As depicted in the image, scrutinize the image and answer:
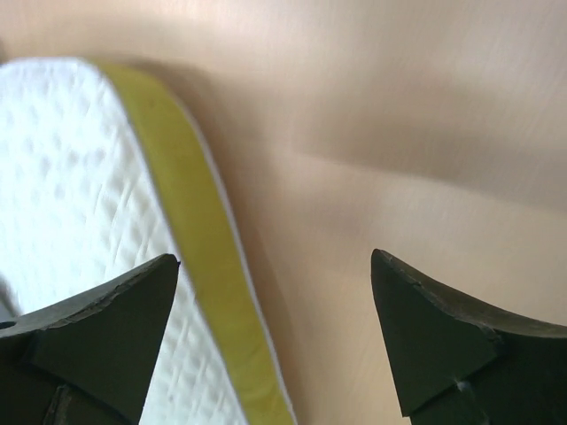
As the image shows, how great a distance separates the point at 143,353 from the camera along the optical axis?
0.113 meters

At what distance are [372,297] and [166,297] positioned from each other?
0.125 m

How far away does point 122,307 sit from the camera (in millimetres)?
98

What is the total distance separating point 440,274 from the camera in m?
0.188

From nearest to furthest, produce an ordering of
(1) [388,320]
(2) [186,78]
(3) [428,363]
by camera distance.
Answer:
(3) [428,363]
(1) [388,320]
(2) [186,78]

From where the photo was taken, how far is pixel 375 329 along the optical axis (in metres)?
0.215

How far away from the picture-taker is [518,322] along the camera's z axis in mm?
73

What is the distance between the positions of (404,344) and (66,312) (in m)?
0.095

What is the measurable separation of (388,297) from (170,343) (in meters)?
0.124

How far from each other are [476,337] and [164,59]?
0.198 metres

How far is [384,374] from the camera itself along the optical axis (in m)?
0.225

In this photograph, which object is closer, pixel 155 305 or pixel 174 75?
pixel 155 305

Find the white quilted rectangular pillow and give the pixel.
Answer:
(80, 221)

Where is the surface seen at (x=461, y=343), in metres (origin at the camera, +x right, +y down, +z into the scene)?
(0.038, 0.027, 0.073)

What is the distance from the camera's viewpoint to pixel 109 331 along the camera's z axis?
92mm

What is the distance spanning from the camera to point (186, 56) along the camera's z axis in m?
0.188

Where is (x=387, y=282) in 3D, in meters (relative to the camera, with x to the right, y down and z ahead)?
(0.038, 0.024, 0.126)

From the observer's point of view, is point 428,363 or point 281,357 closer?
point 428,363
